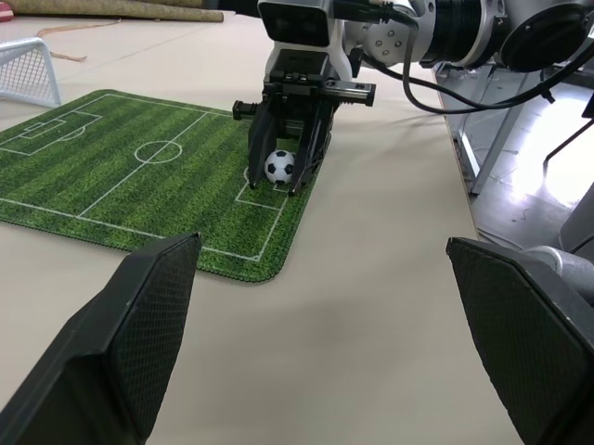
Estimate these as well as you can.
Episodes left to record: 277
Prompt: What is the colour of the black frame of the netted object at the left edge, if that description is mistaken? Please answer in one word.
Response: White

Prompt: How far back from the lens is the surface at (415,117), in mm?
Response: 377 mm

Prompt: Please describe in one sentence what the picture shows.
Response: A robotic arm with a black gripper is positioned around a small black-and-white soccer ball on a miniature green soccer field mat, with a small white goal at the left and two dark gripper fingers in the foreground.

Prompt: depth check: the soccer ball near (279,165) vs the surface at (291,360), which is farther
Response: the soccer ball near (279,165)

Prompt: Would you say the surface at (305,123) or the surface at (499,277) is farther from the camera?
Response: the surface at (305,123)

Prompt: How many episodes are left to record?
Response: 277 episodes

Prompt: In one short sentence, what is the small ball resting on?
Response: The ball is on the miniature soccer field mat.

